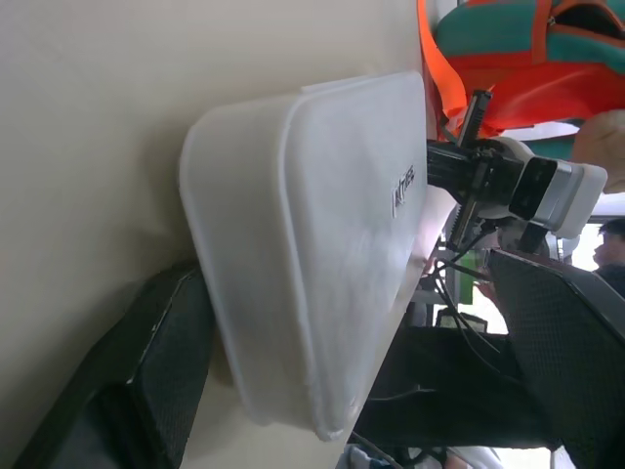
### Camera-to-spot at pixel [301, 342] range, in inches? Return JSON.
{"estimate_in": 2.9}

### Camera-to-spot at pixel [345, 237] range, in inches? Return JSON.
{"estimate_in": 3.4}

### Camera-to-spot at pixel [576, 331] range, in inches? Return JSON.
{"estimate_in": 2.6}

### Camera-to-spot at pixel [110, 139] range, in inches? Return JSON.
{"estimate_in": 2.7}

### Camera-to-spot at pixel [465, 201] range, in inches? Return JSON.
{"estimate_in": 11.6}

### Camera-to-spot at pixel [275, 295] range, in inches? Return JSON.
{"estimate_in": 2.9}

### the depth at the spot at pixel [520, 317], in inches? Return JSON.
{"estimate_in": 3.3}

